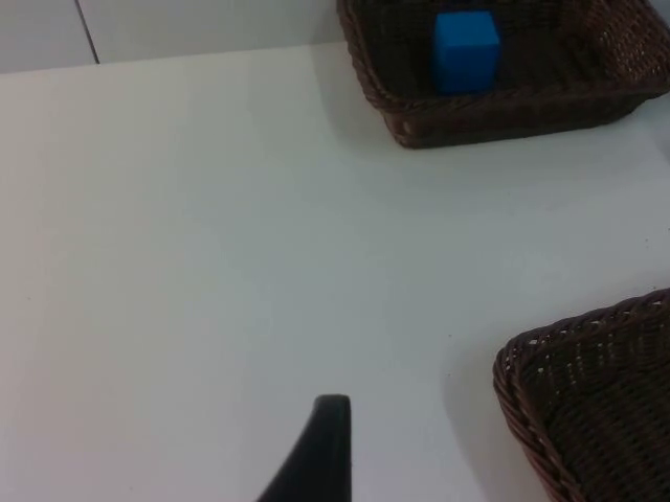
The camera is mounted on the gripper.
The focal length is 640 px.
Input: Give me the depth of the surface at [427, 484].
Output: 0.415 m
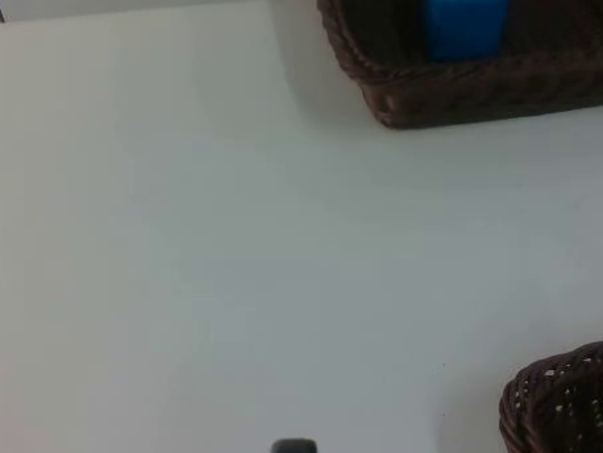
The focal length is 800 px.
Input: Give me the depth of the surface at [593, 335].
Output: 0.489 m
